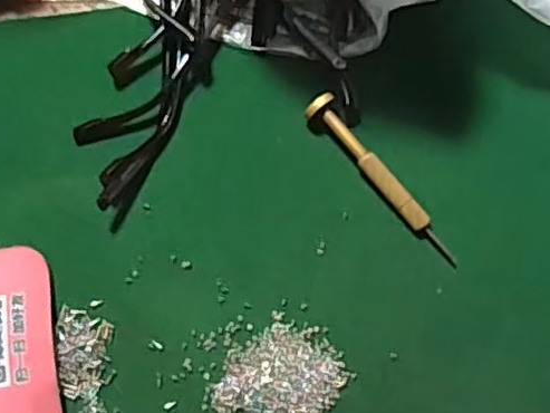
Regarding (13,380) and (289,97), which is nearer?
(13,380)

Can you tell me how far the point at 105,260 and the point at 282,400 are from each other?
9.9 centimetres

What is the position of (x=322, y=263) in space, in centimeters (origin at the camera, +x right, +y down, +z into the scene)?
(2.1, 2.6, 31.8)

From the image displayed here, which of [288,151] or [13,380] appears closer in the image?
[13,380]

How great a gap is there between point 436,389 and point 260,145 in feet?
0.438

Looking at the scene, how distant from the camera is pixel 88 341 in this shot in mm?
307

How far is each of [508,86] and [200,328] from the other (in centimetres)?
18.2

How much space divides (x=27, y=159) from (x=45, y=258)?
1.89 inches

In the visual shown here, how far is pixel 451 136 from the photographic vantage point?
33.2 cm

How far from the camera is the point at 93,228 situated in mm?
318

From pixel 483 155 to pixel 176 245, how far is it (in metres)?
0.146

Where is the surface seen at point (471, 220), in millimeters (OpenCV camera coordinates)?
(89, 6, 322)

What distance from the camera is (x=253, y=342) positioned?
1.010ft

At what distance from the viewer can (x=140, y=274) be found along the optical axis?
31.5cm

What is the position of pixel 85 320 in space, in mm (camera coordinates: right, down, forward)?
(-83, 50, 309)

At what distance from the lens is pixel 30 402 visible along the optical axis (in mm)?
296

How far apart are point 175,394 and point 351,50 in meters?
0.177

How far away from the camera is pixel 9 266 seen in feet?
1.023

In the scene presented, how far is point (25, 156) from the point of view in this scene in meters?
0.326

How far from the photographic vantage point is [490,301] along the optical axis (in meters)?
0.314

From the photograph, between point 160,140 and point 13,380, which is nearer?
point 13,380
